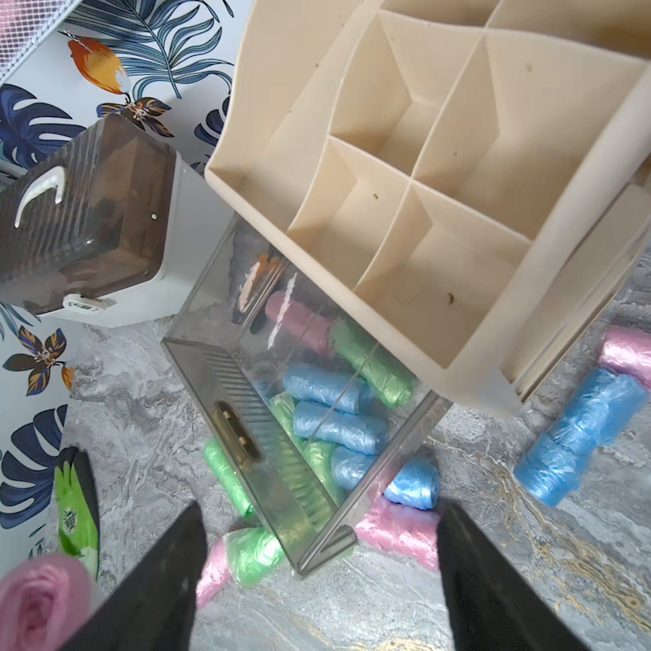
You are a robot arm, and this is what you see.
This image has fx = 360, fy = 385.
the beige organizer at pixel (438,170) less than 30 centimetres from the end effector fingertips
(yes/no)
yes
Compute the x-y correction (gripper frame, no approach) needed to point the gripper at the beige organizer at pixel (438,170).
4.6 centimetres to the right / 7.2 centimetres up
